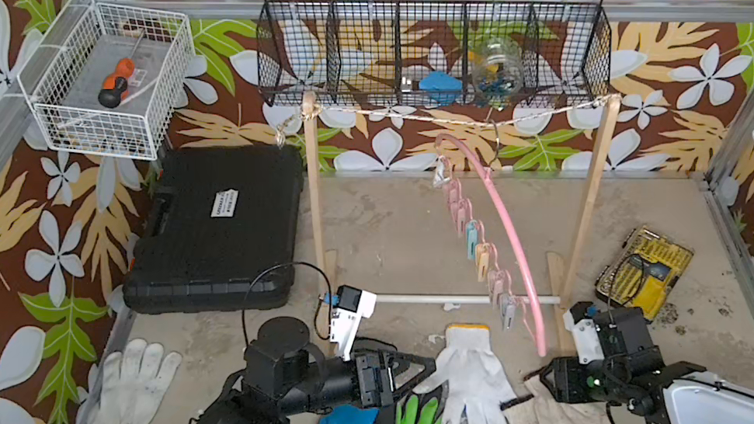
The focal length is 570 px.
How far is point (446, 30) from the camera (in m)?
0.975
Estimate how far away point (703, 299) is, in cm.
103.9
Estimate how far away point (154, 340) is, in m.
0.983
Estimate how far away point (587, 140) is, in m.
1.203
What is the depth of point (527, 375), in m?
0.934
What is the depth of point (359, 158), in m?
1.244
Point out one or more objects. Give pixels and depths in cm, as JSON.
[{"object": "black wire basket", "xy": [403, 44], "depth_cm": 99.4}, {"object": "white wire basket", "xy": [109, 78], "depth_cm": 81.8}, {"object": "yellow drill bit box", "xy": [638, 276], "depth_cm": 103.6}, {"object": "wooden drying rack frame", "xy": [566, 289], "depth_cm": 96.9}, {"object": "black plastic tool case", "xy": [219, 234], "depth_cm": 104.2}, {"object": "blue object in basket", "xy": [441, 88], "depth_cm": 96.0}]
